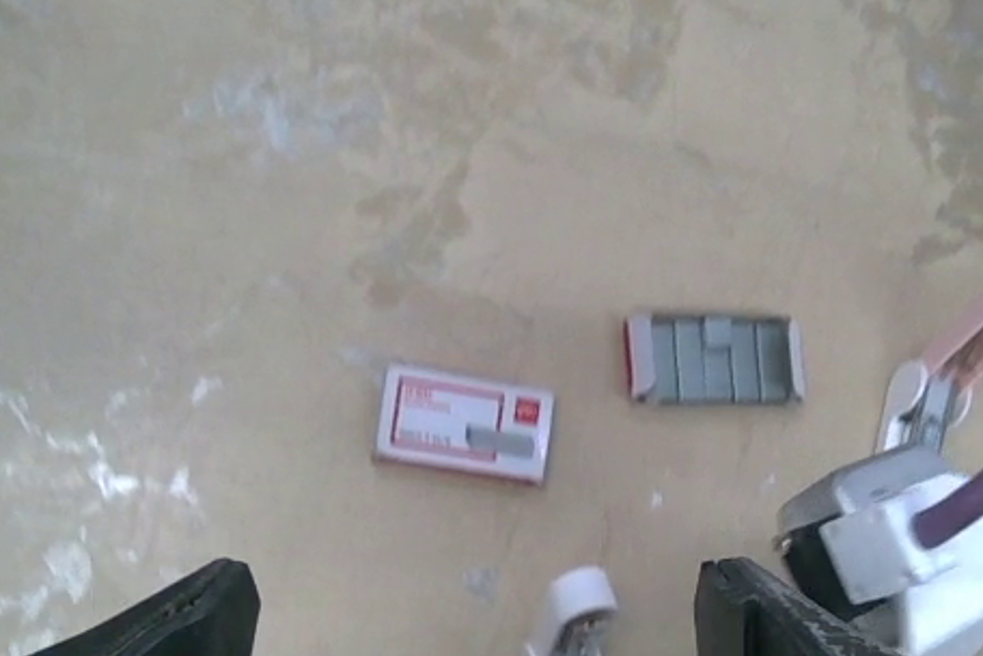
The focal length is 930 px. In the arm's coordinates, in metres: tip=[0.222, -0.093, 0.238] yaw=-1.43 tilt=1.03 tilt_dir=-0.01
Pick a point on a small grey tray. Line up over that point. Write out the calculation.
Small grey tray: pixel (708, 359)
Going straight down, the gripper lands at: (368, 588)
Gap right in the image ≈ 0.145 m
Gap up in the image ≈ 0.101 m
Image right, in the arm's axes = (cos(yaw), sin(yaw)) = (cos(-1.43), sin(-1.43)) = (0.140, -0.990)
Image up, in the arm's axes = (-sin(yaw), cos(yaw)) = (0.990, 0.140)
Move = gap right × image right + gap up × image up = 0.145 × (0.140, -0.990) + 0.101 × (0.990, 0.140) = (0.120, -0.129) m
New position = tip + move = (0.222, -0.093) + (0.120, -0.129) = (0.342, -0.222) m
Distance to move = √(0.120² + (-0.129)²) = 0.176 m
Lined up before moving (within 0.02 m)? 0.176 ≥ 0.02, so no
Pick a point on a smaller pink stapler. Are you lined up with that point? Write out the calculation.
Smaller pink stapler: pixel (930, 383)
Going straight down, the gripper lands at: (368, 588)
Gap right in the image ≈ 0.245 m
Gap up in the image ≈ 0.092 m
Image right, in the arm's axes = (cos(yaw), sin(yaw)) = (cos(-1.43), sin(-1.43)) = (0.140, -0.990)
Image up, in the arm's axes = (-sin(yaw), cos(yaw)) = (0.990, 0.140)
Move = gap right × image right + gap up × image up = 0.245 × (0.140, -0.990) + 0.092 × (0.990, 0.140) = (0.125, -0.230) m
New position = tip + move = (0.222, -0.093) + (0.125, -0.230) = (0.347, -0.323) m
Distance to move = √(0.125² + (-0.230)²) = 0.262 m
Lined up (within 0.02 m)? 0.262 ≥ 0.02, so no
